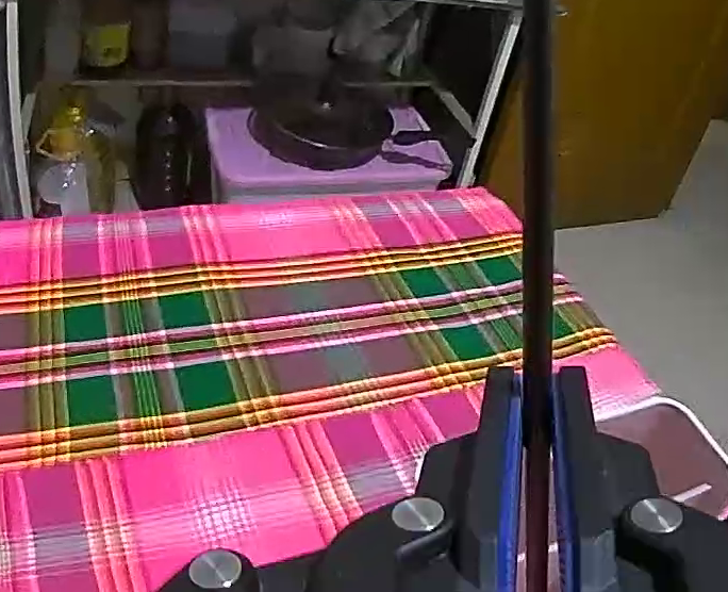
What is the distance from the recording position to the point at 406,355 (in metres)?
0.49

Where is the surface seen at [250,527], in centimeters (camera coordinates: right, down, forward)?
(-7.2, 13.5, 36.7)

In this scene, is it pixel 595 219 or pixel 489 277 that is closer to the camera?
pixel 489 277

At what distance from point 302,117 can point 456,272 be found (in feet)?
2.94

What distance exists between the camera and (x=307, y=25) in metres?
1.47

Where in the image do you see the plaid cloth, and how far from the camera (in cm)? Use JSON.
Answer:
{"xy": [15, 376], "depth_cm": 41.0}

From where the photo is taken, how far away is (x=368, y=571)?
3.02 inches

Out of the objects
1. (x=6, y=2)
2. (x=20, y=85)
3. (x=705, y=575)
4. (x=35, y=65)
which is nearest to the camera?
(x=705, y=575)

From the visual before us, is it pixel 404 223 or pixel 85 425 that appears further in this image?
pixel 404 223

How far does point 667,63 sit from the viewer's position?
1.59m

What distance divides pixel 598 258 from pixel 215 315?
157.5 centimetres

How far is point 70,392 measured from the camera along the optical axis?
1.346 ft

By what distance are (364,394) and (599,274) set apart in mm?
1504

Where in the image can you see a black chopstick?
(540, 164)

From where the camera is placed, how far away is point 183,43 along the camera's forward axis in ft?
4.51

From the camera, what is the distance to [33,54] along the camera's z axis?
1.21 metres

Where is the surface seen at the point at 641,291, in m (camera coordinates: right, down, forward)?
(0.791, -0.004, 1.762)

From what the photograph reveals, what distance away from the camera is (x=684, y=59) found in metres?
1.60

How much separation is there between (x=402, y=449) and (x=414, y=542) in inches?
13.89
